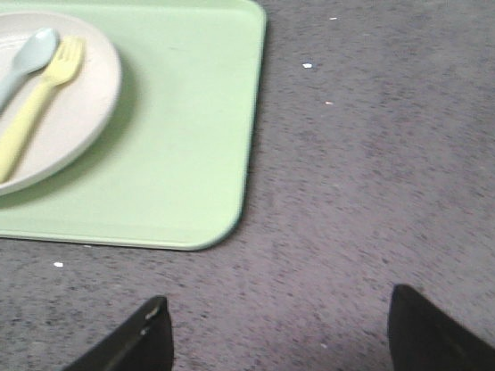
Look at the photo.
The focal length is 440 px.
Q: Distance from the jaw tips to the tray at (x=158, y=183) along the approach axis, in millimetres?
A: About 209 mm.
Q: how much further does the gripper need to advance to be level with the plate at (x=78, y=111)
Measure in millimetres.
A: About 257 mm.
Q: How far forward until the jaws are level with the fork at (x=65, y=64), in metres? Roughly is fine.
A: About 0.30 m.
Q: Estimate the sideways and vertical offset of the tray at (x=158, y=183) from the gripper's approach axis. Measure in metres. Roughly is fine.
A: Left 0.09 m; down 0.03 m.
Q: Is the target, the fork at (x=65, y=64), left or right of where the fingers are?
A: Left.
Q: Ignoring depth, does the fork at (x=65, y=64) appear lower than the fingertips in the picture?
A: No.
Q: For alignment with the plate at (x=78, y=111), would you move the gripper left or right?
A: Left.
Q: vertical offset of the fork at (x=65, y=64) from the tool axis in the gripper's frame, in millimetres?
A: Up 49 mm.
